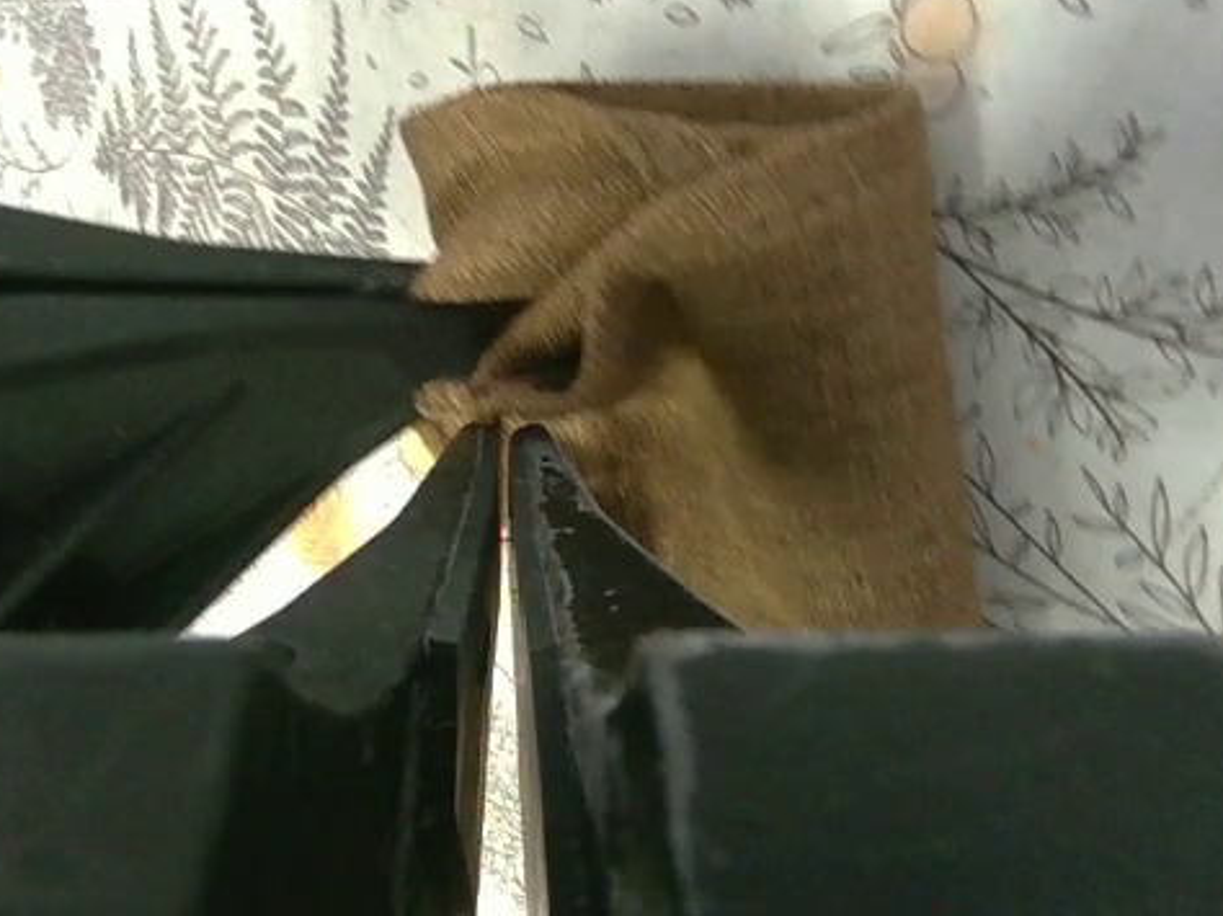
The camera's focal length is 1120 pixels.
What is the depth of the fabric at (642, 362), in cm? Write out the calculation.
Real size ≈ 6.0 cm
Edges: (476, 374), (939, 343)
Size in pixels = √((939 - 476)² + (374 - 343)²) = 464 px
Depth = focal length × real size / size in pixels = 1120 × 6.0 / 464 = 14.5 cm
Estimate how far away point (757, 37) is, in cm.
15.8
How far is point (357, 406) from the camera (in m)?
0.156
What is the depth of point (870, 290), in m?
0.135
